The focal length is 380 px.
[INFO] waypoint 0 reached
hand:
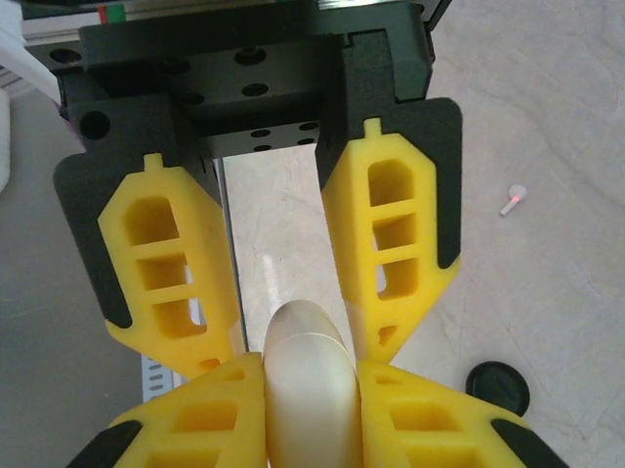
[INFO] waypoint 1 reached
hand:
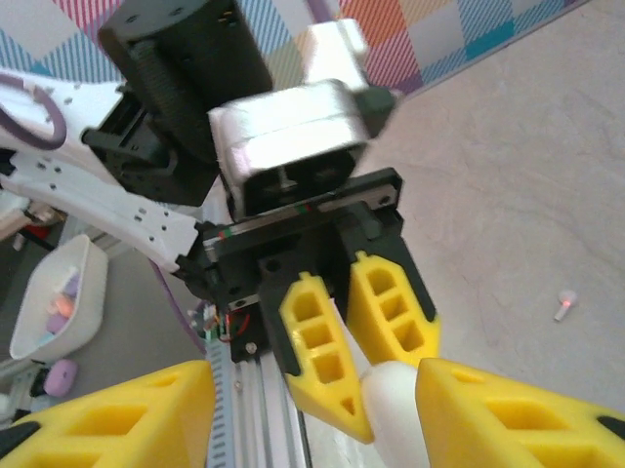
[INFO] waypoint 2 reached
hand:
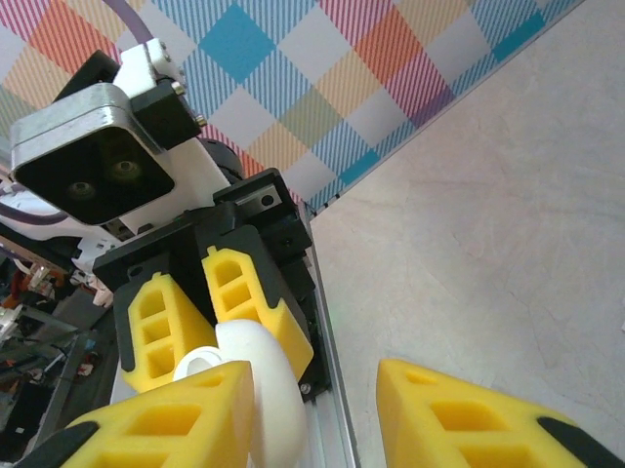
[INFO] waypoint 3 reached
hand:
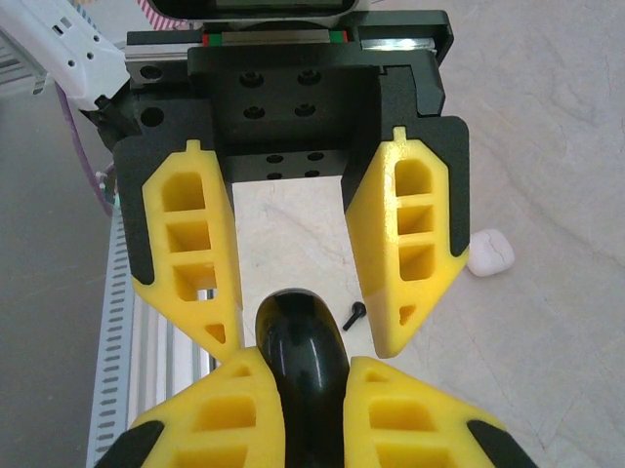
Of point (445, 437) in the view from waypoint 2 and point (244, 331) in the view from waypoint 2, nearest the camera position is point (445, 437) in the view from waypoint 2.
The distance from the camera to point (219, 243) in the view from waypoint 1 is 6 in.
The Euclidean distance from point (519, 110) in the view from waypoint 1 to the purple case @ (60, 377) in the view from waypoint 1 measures 33 in.
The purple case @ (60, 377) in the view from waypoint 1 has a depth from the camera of 25 in.
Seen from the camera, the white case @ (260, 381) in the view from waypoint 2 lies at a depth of 4 in.
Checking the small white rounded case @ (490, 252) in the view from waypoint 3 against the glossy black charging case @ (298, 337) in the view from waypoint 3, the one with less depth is the glossy black charging case.
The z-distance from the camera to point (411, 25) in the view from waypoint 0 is 3 in.
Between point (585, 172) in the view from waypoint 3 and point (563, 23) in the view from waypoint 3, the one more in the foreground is point (585, 172) in the view from waypoint 3.
